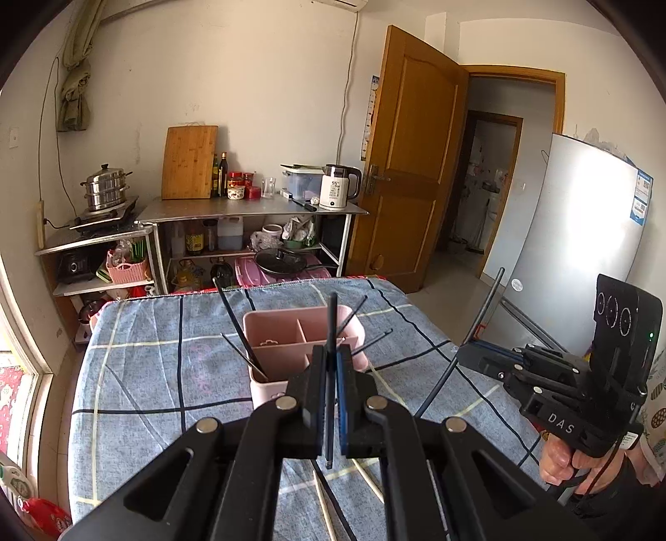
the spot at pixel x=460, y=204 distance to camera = 3.16m
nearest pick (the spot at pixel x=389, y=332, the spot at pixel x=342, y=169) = The spot at pixel x=389, y=332
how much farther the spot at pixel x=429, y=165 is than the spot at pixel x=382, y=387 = 1.11m
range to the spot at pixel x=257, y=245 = 1.52m
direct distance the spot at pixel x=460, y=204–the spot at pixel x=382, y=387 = 3.52m
